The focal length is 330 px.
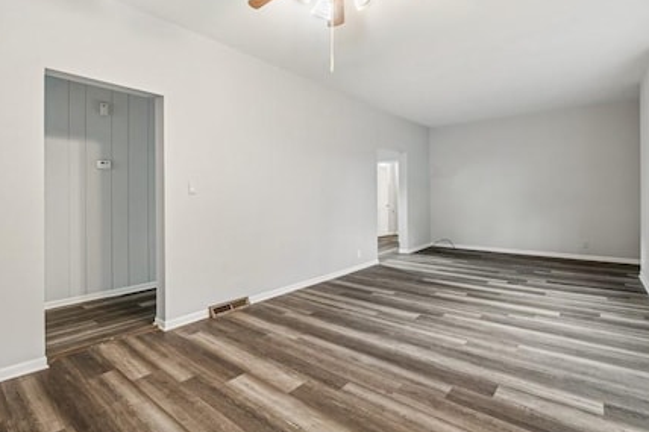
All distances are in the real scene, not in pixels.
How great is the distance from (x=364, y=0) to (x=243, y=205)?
230 centimetres

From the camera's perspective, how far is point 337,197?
4.87 meters

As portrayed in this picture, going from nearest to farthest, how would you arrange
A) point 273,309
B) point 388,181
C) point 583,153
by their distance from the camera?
point 273,309 → point 583,153 → point 388,181

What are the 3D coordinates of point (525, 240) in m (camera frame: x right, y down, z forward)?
(3.92, 0.44, 6.56)

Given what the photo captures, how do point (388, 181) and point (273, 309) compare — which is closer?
point (273, 309)

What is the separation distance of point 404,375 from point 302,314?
1366 millimetres

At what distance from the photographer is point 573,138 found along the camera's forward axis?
597cm

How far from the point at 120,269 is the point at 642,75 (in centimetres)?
701

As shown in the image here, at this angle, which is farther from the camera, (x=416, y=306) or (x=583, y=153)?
(x=583, y=153)

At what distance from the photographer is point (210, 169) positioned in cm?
324

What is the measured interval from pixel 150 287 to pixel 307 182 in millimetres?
2444

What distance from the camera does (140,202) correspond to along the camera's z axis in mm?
4176

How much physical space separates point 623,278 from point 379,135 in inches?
159

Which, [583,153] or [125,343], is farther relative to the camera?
[583,153]

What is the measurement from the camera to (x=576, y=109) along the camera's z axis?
232 inches

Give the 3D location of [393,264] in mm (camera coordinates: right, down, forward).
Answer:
(1168, 796, 5723)

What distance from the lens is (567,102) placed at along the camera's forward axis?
5.47m

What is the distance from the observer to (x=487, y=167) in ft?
22.5

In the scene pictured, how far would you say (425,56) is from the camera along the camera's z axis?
356cm

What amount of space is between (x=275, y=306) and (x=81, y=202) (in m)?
2.51

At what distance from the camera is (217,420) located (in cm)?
182

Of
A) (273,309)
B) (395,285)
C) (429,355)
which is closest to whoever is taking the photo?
(429,355)

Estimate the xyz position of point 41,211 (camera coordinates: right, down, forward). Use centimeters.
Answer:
(-193, -4, 224)
